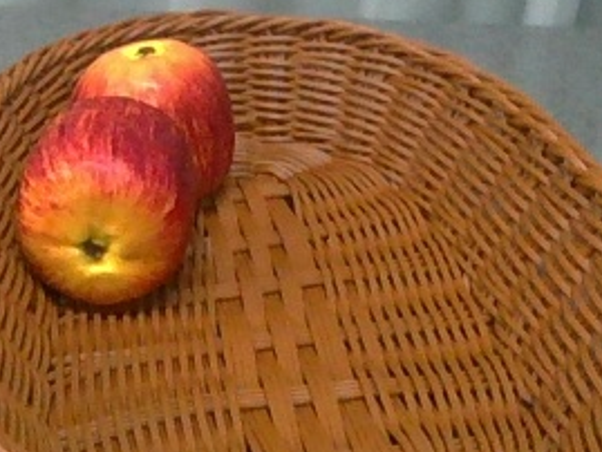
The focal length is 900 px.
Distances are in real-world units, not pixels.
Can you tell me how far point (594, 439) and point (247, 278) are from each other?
0.14m

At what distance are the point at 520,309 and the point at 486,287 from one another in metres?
0.02

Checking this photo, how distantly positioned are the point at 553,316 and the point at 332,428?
8.7 centimetres

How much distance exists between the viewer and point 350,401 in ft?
0.98

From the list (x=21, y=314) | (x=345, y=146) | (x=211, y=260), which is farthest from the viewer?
(x=345, y=146)

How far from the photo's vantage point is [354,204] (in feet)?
1.32

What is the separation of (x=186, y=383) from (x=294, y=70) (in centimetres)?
19.7

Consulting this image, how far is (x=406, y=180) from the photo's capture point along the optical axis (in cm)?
41.3

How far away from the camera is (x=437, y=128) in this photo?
1.329 feet

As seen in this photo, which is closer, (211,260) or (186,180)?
(186,180)

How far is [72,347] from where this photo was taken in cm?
30.4

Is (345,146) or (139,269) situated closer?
(139,269)

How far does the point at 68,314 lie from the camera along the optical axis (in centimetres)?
31.7

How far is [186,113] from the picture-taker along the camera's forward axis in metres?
0.35

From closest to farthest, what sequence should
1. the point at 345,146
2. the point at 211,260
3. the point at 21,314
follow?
the point at 21,314
the point at 211,260
the point at 345,146

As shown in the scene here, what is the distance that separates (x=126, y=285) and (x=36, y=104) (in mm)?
109

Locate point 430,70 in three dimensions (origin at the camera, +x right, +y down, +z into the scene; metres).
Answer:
(0.058, -0.071, 0.414)

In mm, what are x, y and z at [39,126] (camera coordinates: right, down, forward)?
(-112, -43, 372)

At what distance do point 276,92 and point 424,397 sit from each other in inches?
7.55

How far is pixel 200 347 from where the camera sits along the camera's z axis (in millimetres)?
313

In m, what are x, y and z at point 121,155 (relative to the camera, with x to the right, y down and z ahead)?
(-0.060, -0.024, 0.296)

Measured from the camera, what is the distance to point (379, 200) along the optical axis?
0.41 meters
